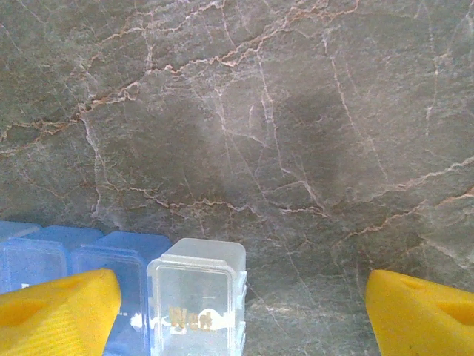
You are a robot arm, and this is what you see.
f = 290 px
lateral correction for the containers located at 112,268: left
